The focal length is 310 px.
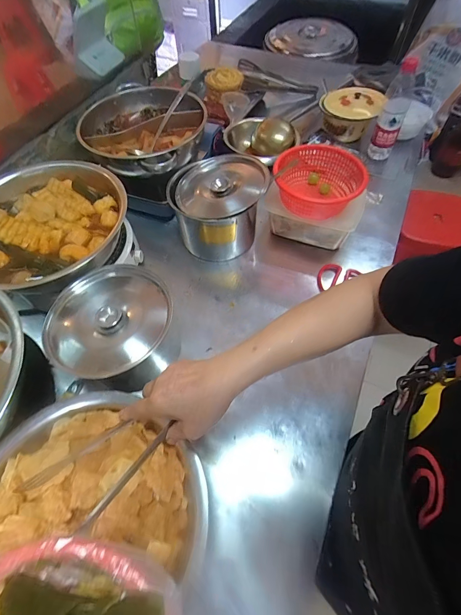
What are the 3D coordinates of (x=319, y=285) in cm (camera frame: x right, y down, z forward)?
(19.3, -4.7, 67.7)

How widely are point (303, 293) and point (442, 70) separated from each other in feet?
6.506

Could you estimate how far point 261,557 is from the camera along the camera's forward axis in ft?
1.412

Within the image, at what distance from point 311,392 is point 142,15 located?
1.386m

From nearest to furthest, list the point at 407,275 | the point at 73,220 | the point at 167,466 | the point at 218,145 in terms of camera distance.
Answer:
the point at 407,275
the point at 167,466
the point at 73,220
the point at 218,145

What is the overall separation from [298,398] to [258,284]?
254mm

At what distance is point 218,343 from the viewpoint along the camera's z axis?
60.6 centimetres

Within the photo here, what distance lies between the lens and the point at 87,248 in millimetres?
555

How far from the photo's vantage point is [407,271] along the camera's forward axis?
35.5cm

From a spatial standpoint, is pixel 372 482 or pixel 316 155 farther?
pixel 316 155

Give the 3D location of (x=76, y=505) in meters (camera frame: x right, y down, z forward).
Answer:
(-0.208, 0.268, 0.420)

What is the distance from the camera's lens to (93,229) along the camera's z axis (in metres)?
0.589

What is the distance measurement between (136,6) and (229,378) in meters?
1.368

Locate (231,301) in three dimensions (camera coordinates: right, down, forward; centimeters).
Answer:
(0.1, -1.3, 65.8)

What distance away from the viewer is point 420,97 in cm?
100.7

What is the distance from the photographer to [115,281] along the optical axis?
0.528 meters

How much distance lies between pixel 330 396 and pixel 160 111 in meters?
0.802

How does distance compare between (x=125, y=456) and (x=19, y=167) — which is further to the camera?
(x=19, y=167)

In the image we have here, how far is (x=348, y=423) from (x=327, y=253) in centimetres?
38.2

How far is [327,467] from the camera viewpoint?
489 mm

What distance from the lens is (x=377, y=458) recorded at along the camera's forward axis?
287 millimetres

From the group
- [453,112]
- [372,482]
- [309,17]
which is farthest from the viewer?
[453,112]
